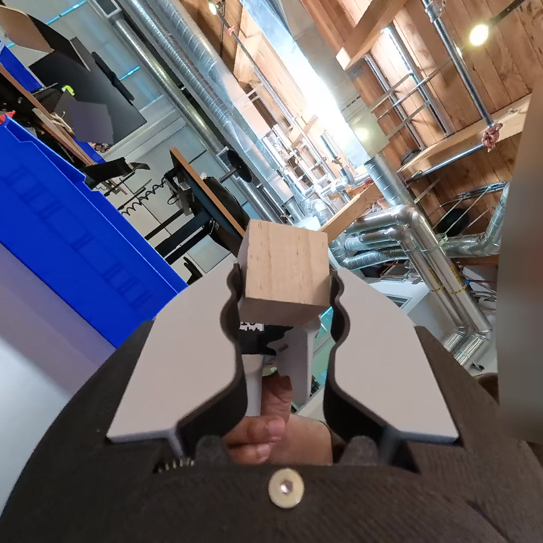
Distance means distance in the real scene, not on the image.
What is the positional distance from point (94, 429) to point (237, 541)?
0.040 m

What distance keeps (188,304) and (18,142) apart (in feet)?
1.230

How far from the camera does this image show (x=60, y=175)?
0.352 meters

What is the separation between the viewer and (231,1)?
13.527ft

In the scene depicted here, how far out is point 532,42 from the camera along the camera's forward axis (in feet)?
6.434

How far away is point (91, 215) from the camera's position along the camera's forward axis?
0.358 meters

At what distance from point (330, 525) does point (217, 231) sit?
2533 millimetres

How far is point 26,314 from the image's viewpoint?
0.933ft

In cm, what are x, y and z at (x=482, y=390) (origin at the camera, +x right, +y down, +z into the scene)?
(5.2, 2.9, 6.6)

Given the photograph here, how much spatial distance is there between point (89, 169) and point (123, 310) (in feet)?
10.836

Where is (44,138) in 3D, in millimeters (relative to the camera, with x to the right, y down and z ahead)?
(-2054, -1190, 2915)

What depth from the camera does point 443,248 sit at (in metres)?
2.803

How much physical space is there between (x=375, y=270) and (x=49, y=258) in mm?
4602

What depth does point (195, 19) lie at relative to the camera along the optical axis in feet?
16.649

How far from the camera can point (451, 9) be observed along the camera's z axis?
2222 millimetres

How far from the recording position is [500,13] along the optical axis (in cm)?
194.2

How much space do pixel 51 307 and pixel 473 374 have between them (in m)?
3.409

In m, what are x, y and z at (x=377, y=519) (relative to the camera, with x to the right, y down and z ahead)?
(0.017, 0.039, 0.043)
